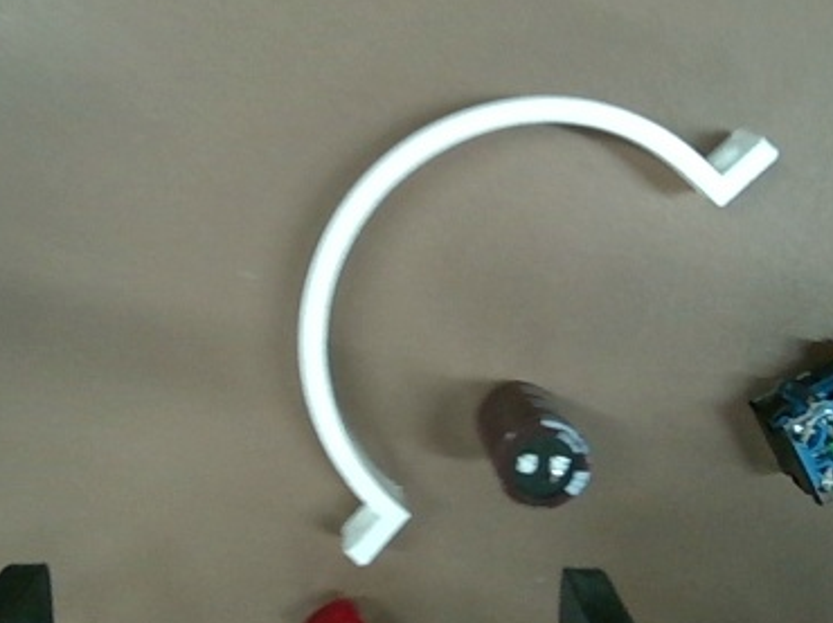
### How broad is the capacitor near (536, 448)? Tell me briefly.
Around 0.027 m across.

